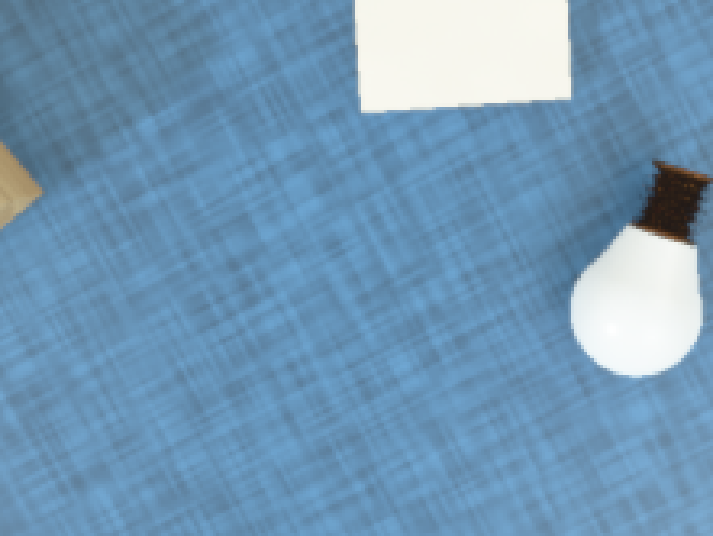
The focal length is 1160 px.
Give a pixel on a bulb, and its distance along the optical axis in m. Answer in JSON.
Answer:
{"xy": [646, 282], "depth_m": 0.270}

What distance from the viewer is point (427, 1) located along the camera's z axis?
284 mm

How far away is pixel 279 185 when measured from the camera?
298 millimetres

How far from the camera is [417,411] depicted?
12.03 inches

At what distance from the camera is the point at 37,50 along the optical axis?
294mm

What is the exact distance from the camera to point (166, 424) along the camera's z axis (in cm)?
30.8

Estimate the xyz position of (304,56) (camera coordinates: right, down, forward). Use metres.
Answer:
(-0.013, -0.054, 0.293)

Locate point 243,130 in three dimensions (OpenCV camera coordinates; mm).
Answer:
(-29, -35, 296)

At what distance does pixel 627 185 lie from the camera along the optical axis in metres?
0.295

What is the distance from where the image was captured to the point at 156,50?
0.963ft

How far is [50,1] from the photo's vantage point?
0.960 ft
